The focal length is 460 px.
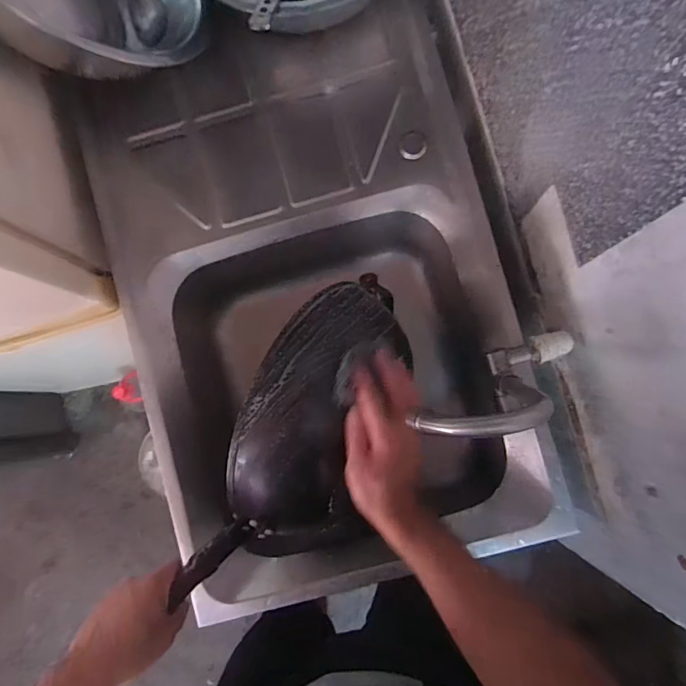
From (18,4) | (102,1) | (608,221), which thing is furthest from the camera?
(102,1)

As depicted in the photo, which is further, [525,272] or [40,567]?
[40,567]

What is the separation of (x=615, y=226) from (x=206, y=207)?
50.8cm

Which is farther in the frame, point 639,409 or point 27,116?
point 27,116

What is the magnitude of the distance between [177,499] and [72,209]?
43.1cm

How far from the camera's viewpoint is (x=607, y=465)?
528 millimetres

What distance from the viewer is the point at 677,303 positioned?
1.179 feet

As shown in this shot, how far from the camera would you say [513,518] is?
607 mm

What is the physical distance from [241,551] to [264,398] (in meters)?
0.28

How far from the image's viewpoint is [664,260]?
359 mm

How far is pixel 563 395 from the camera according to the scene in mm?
598

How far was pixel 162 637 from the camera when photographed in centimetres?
44.0

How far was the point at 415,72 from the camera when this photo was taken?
66.2cm

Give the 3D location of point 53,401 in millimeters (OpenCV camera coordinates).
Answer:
(-903, 185, 1441)

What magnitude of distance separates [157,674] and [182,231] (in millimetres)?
1350

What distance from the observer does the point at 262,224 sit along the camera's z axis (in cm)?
66.2

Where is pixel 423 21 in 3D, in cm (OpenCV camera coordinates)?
(10.9, -43.1, 65.4)

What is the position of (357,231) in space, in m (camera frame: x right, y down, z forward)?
(0.024, -0.177, 0.763)

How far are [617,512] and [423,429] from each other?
1.053ft

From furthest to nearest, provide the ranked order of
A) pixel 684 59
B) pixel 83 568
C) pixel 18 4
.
1. pixel 83 568
2. pixel 18 4
3. pixel 684 59

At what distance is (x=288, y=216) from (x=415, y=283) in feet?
0.79

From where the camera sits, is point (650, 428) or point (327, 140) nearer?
point (650, 428)

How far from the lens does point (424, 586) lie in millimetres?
436
